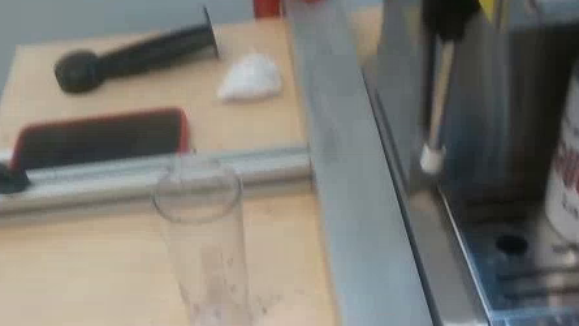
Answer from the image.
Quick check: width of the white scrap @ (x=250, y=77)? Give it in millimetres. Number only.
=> 52
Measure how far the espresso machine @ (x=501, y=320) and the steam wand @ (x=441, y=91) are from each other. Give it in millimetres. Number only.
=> 134
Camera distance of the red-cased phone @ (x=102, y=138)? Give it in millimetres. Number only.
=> 656
